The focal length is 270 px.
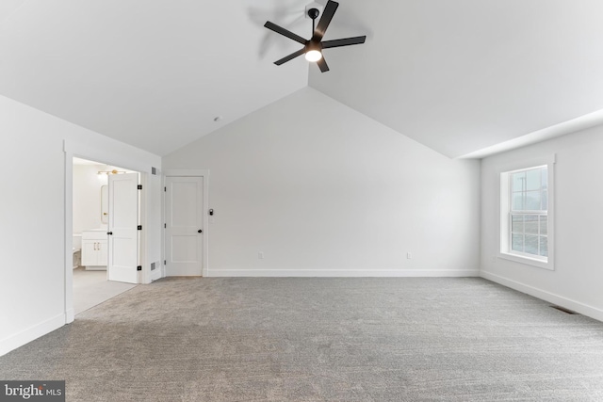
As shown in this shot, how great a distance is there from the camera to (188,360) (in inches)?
91.7

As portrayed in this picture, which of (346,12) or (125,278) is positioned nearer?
(346,12)

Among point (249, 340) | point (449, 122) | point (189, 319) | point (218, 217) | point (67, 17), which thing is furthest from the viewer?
point (218, 217)

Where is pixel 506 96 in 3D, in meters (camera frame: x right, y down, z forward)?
(2.36, -1.21, 3.08)

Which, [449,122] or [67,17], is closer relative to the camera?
[67,17]

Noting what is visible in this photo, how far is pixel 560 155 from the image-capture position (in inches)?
144

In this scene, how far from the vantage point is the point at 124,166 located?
13.3 ft

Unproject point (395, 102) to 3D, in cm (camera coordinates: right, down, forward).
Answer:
(149, -157, 425)

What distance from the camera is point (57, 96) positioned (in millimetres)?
2643

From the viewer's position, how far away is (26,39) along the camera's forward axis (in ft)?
6.68

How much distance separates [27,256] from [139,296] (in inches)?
66.7

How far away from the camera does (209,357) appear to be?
2375 mm

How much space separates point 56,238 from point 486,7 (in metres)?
4.73

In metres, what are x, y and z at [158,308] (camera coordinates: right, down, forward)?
(-1.88, 1.42, 3.52)

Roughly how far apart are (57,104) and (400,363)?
4.15 meters

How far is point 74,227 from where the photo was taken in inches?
247

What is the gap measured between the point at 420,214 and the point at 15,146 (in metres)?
5.71

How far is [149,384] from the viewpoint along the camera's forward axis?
201 cm

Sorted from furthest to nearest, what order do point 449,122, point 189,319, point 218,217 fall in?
point 218,217
point 449,122
point 189,319

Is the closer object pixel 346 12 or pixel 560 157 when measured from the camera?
pixel 346 12

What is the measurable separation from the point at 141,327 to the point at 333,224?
3.38m

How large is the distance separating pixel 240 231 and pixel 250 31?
131 inches

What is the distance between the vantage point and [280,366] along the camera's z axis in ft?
7.34
